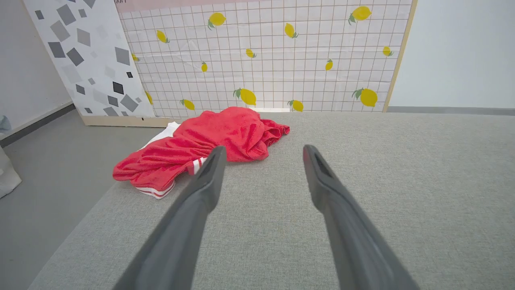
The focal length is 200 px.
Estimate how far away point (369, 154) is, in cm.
31.8
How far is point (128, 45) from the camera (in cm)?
92.4
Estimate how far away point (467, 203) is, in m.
0.230
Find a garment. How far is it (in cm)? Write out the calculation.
Pixel: (233, 128)
Edges: (117, 180), (272, 120)
Span in pixels = sqrt((272 - 117)^2 + (180 - 120)^2) = 166 px
True span ≈ 28.6 cm
Distance from the camera = focal length * true span / span in pixels = 200 * 28.6 / 166 = 34.5 cm
